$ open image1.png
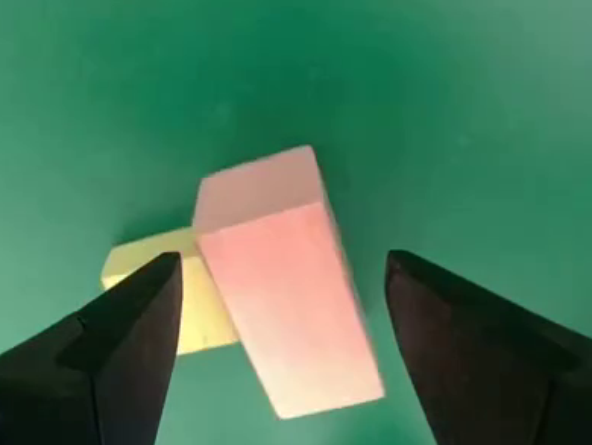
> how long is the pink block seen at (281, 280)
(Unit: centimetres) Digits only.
6.6
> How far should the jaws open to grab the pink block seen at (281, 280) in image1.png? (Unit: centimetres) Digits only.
2.8
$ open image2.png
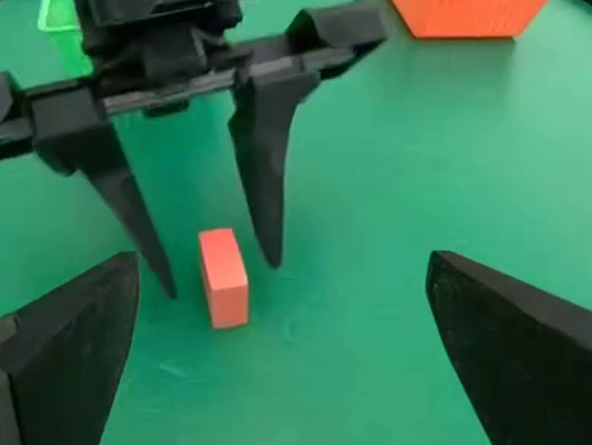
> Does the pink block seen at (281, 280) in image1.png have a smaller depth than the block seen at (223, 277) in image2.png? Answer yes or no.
yes
